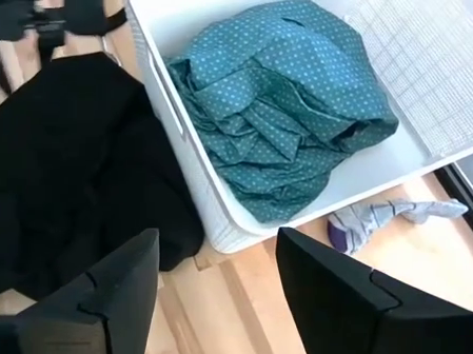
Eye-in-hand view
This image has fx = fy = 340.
<question>If the goal is to widen the gap to the teal-green cloth seen at x=282, y=95, should the gripper travel up or down in the image?
Options: up | down</question>
<answer>down</answer>
<question>what side of the teal-green cloth seen at x=282, y=95 is the gripper on, horizontally speaking, in this image?
Options: left | right</question>
<answer>left</answer>
<question>Which lateral direction decreases the gripper's distance from the black cloth seen at x=83, y=183?
Options: left | right</question>
<answer>left</answer>
<question>Answer right or left: which side of the gripper is the light grey cloth seen at x=361, y=217 on in the image?
Options: left | right</question>
<answer>right</answer>
<question>After a forward step of 0.2 m, would the gripper's fingertips sit short of the teal-green cloth seen at x=282, y=95?
Options: Yes | No</question>
<answer>Yes</answer>
<question>Is the gripper's fingertip position short of the light grey cloth seen at x=361, y=217 after moving 0.5 m forward?
Options: Yes | No</question>
<answer>No</answer>
<question>For the light grey cloth seen at x=361, y=217 to reach the teal-green cloth seen at x=282, y=95, which vertical direction in the image does it need to move?
Options: up | down</question>
<answer>up</answer>
<question>Where is the teal-green cloth seen at x=282, y=95 vertically in the frame compared to the black cloth seen at x=83, y=183, up or down?
Options: down | up</question>
<answer>up</answer>
